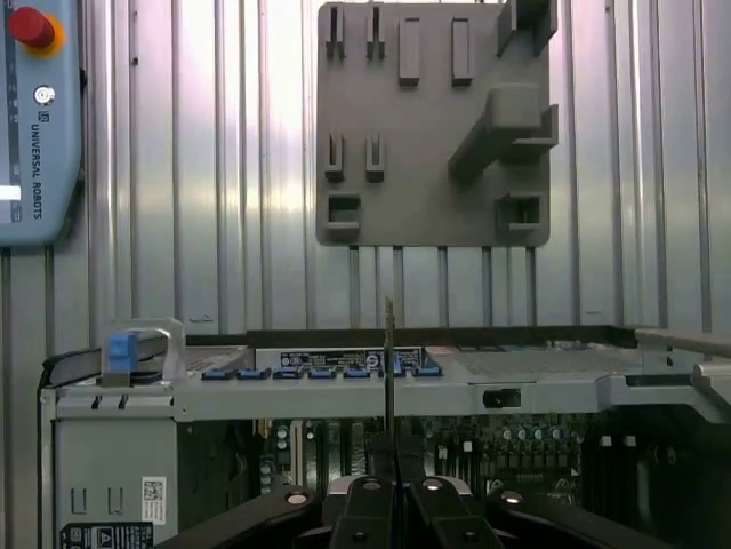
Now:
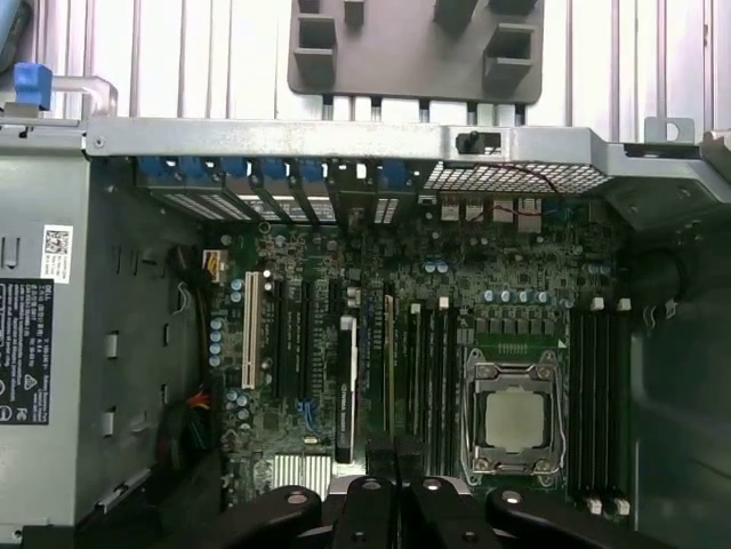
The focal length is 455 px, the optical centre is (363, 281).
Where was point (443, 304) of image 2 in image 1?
[467, 448]
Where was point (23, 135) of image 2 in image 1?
[121, 406]
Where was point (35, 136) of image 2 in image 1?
[131, 407]
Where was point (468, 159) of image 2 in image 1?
[494, 412]
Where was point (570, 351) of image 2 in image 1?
[582, 479]
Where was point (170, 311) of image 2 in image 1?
[230, 478]
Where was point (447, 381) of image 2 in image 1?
hidden
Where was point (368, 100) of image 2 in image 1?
[390, 247]
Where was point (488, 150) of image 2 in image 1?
[510, 402]
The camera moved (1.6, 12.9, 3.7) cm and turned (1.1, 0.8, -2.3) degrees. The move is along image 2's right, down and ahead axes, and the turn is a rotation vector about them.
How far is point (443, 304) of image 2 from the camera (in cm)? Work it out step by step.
Match in image 1: (467, 448)
Lens distortion: small
Corrected for the turn = (467, 448) rotated by (-1.1, -0.8, 2.3) degrees = (454, 461)
Shift in y = 461 - 304 = 157 px
Pixels from centre = 461 - 281 = 180 px
Depth = (focal length · move down - pixels from centre · move ahead) / shift = (455 · 12.9 - 180 · 3.7) / 157 = (5869.5 - 666) / 157 = 5203.5 / 157 = 33.1 cm
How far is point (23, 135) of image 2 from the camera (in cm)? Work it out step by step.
Match in image 1: (121, 406)
Lens distortion: small
Corrected for the turn = (121, 406) rotated by (-1.1, -0.8, 2.3) degrees = (106, 406)
Shift in y = 406 - 135 = 271 px
Pixels from centre = 406 - 281 = 125 px
Depth = (focal length · move down - pixels from centre · move ahead) / shift = (455 · 12.9 - 125 · 3.7) / 271 = (5869.5 - 462.5) / 271 = 5407 / 271 = 20.0 cm
